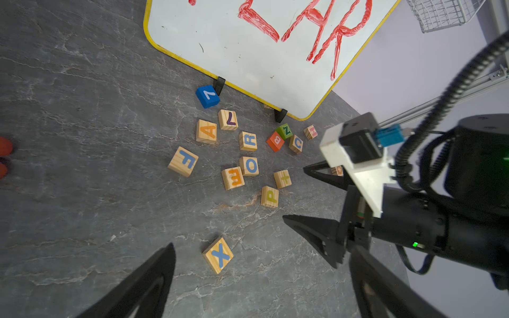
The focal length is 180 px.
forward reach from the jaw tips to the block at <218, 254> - 9.8 cm
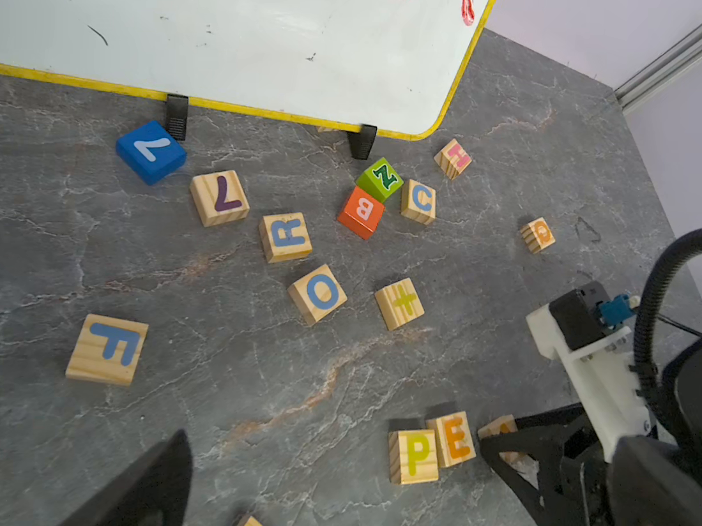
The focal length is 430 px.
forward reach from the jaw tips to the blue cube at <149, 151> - 21.1 cm
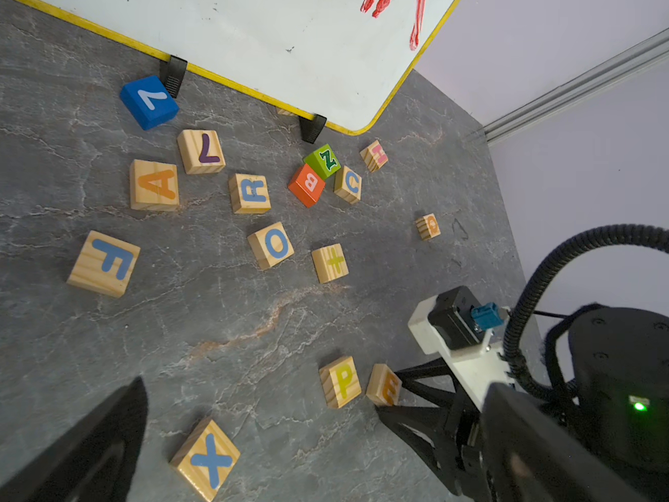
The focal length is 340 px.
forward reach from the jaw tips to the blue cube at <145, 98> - 20.6 cm
